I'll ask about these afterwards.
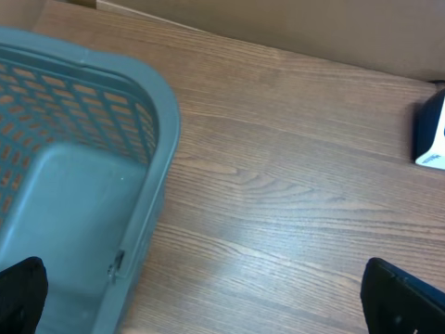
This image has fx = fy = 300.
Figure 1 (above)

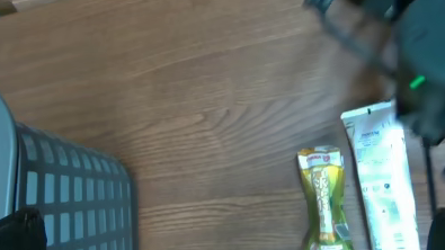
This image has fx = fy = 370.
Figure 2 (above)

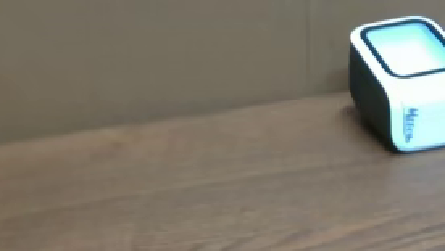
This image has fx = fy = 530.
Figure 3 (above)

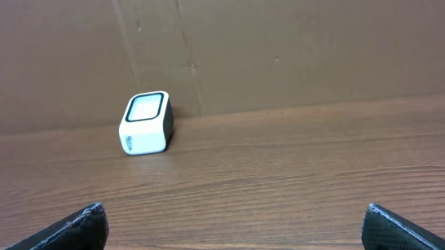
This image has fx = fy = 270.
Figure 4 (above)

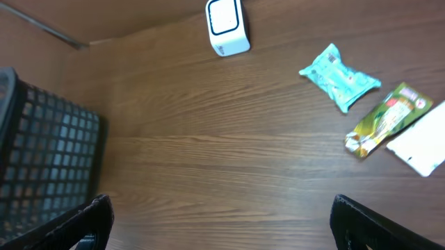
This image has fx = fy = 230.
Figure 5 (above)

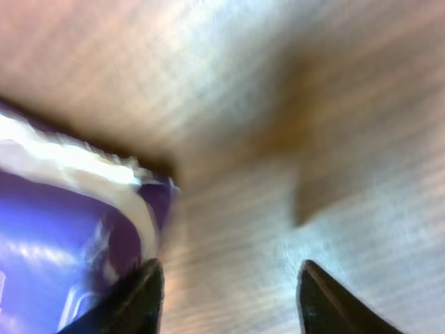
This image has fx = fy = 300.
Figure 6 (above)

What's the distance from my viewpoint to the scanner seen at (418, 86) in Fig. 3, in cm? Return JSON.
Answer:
{"result_cm": 48.1}
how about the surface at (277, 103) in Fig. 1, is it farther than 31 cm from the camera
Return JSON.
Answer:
{"result": true}
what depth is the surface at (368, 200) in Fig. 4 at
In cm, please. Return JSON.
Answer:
{"result_cm": 32.8}
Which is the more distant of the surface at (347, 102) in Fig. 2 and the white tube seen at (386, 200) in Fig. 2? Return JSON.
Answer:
{"result": "surface at (347, 102) in Fig. 2"}
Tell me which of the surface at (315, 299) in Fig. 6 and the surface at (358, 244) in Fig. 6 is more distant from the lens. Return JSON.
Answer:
{"result": "surface at (358, 244) in Fig. 6"}
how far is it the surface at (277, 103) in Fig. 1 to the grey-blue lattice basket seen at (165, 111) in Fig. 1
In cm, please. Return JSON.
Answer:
{"result_cm": 35.7}
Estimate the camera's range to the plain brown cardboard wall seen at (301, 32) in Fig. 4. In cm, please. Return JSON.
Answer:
{"result_cm": 54.4}
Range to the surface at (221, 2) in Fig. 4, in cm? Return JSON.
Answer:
{"result_cm": 54.2}
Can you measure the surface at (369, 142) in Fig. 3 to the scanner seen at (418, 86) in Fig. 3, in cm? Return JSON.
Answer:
{"result_cm": 7.1}
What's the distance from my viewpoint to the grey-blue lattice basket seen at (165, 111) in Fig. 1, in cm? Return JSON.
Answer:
{"result_cm": 24.5}
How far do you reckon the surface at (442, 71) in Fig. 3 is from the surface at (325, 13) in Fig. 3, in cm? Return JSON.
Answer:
{"result_cm": 16.7}
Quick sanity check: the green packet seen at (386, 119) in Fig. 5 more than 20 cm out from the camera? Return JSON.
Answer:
{"result": true}
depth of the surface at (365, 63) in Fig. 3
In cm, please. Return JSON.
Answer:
{"result_cm": 51.5}
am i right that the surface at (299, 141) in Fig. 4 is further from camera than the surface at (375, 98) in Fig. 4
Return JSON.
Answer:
{"result": false}
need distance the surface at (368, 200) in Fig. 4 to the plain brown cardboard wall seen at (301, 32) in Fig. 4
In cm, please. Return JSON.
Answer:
{"result_cm": 36.1}
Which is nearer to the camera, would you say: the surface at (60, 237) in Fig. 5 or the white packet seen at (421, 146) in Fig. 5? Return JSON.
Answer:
{"result": "surface at (60, 237) in Fig. 5"}
